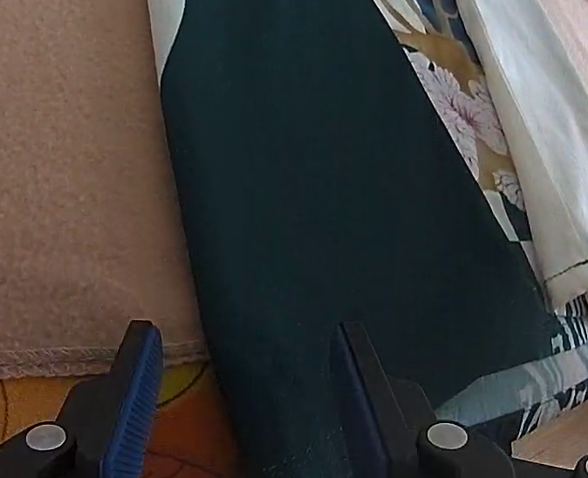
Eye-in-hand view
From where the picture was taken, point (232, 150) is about 15 cm away.
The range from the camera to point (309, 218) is 16 cm.
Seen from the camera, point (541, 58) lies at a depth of 29 cm.
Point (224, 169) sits 15 cm from the camera.
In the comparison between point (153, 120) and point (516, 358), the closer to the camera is point (153, 120).
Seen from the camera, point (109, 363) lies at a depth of 12 cm.
